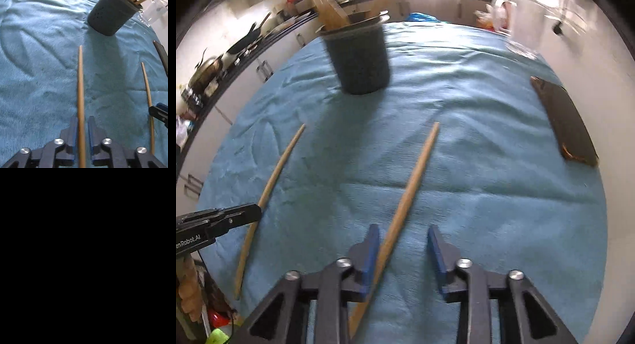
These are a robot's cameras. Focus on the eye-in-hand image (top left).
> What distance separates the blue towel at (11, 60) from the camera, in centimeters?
12.5 cm
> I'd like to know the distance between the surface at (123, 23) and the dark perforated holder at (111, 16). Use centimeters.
3.5 cm
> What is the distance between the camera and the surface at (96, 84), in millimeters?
167 mm
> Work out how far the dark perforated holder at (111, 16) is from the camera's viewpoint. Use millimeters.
182 mm
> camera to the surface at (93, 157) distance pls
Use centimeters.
6.4 cm
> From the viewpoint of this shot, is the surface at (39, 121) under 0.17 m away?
Yes
